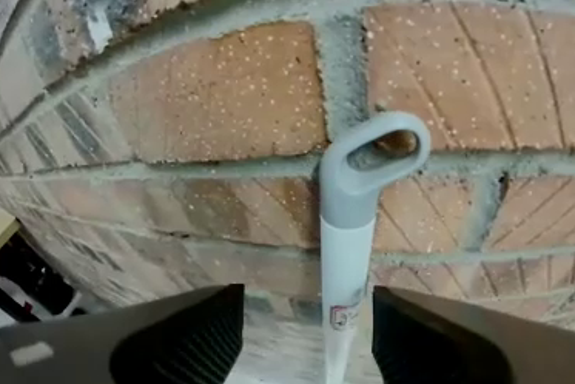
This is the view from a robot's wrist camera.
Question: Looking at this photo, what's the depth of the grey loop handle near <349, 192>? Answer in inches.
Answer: 2.8

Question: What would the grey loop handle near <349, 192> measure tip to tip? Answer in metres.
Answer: 0.045

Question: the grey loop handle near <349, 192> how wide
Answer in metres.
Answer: 0.021

